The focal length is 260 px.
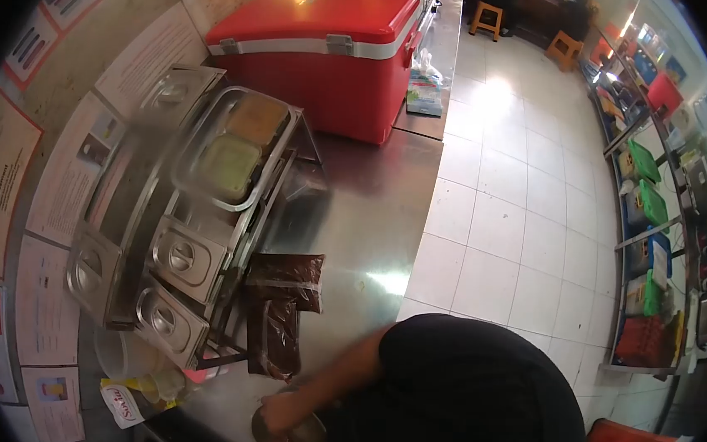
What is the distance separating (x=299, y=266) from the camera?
1.936ft

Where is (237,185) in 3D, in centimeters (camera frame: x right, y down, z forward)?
(-20.2, -6.5, 41.5)

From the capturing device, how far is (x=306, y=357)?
1.190 meters

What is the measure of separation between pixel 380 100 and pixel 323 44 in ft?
0.680

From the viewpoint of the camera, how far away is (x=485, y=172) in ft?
5.288

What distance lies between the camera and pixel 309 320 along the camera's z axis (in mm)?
1170

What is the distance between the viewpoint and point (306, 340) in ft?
3.809

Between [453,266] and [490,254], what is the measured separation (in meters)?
0.252

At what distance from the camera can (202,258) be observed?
39.3 centimetres

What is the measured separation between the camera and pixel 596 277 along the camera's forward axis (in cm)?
115.5

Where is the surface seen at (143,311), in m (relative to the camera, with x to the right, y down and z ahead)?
(-0.414, 0.170, 0.355)

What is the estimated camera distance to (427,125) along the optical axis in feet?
2.425

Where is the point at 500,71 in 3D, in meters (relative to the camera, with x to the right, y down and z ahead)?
(1.551, -1.622, 2.060)

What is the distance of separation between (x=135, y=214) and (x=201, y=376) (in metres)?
0.429

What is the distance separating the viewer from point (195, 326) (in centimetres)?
35.8

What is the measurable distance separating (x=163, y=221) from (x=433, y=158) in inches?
27.07

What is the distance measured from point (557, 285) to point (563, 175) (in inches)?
35.41
